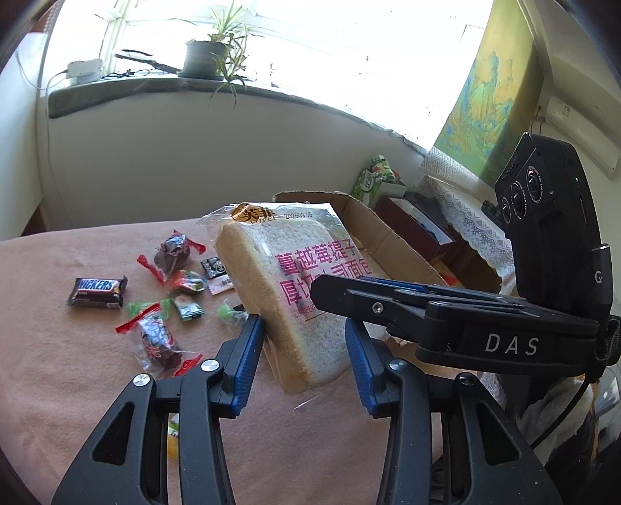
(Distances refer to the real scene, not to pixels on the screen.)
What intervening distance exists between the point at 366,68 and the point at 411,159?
36.41 inches

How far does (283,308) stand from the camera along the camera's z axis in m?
0.11

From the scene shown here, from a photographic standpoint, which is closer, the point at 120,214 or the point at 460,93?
the point at 120,214

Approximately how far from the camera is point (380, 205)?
921 mm

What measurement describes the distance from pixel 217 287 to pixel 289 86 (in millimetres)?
1435

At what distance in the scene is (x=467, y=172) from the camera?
1.24m

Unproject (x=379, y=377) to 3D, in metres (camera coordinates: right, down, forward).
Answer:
(0.025, 0.041, 0.072)

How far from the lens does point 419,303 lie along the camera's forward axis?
0.269 feet

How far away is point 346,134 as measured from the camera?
0.77 m

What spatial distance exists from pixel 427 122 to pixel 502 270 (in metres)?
1.65

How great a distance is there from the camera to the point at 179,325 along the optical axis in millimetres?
208

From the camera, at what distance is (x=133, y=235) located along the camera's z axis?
0.27m

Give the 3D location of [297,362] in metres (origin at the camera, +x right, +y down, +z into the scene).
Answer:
(-0.004, 0.050, 0.108)

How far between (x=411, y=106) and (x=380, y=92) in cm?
39.5

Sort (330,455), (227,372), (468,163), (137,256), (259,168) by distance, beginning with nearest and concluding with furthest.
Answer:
(227,372), (330,455), (137,256), (259,168), (468,163)

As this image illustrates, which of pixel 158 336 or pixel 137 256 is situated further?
pixel 137 256

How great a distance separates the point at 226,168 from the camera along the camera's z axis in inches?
26.40
